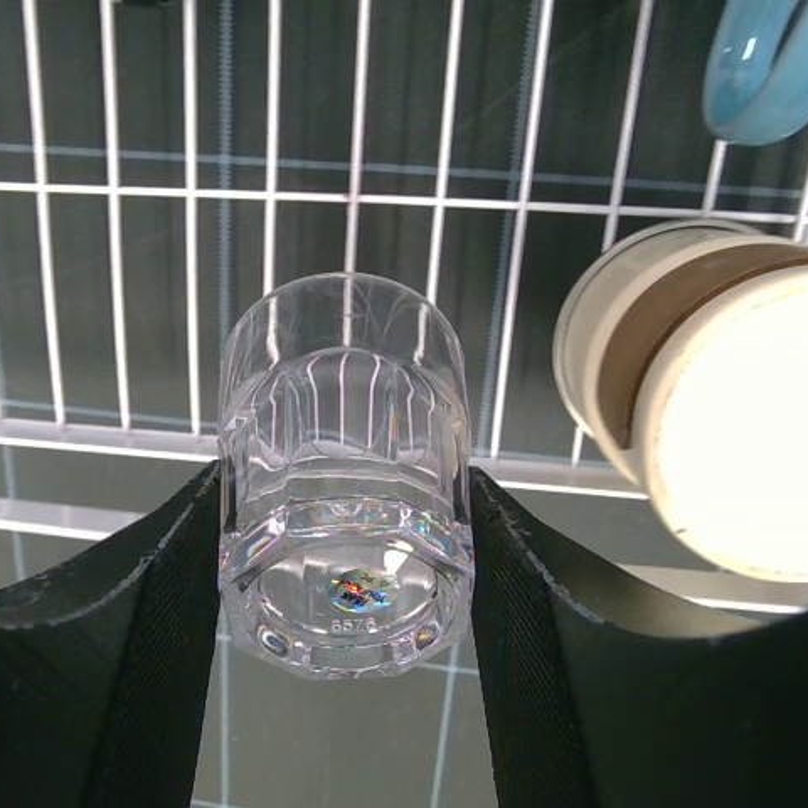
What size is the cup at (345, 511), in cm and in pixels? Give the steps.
Physical size ≈ 8.9 cm
Opposite edges: (345, 273), (345, 677)
Apparent size = 677 - 273 = 404 px
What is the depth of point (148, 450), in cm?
23.0
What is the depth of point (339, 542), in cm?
11.7
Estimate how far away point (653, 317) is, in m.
0.143
